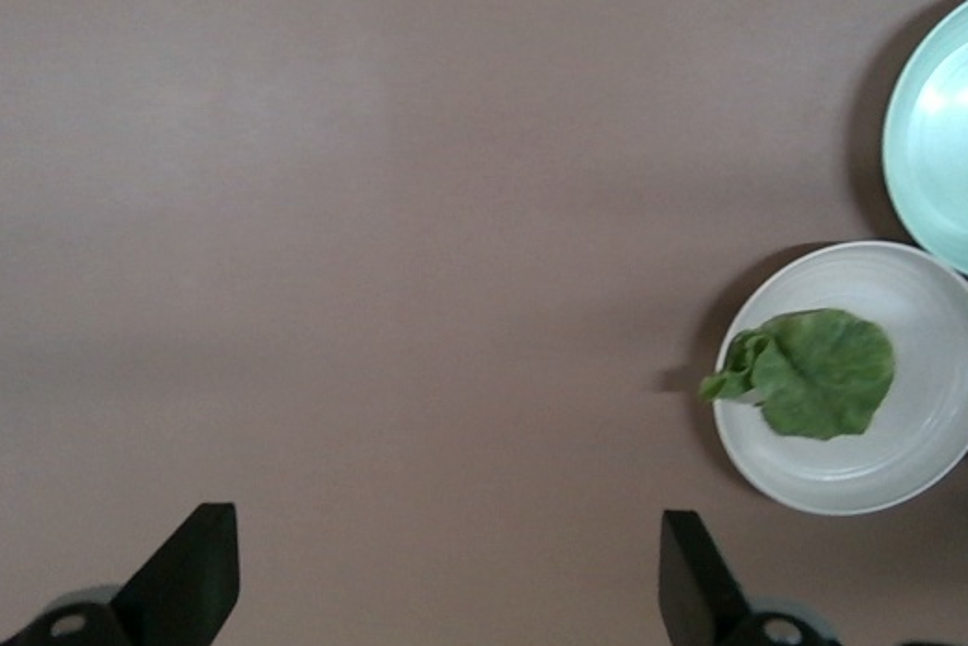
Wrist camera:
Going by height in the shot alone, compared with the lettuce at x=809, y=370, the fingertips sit lower.
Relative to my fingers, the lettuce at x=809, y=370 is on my right.
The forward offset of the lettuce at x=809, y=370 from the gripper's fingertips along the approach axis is 33.2 cm.
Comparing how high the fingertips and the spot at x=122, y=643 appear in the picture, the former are higher.
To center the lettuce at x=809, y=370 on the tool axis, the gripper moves 22.8 cm right and 3.4 cm down.
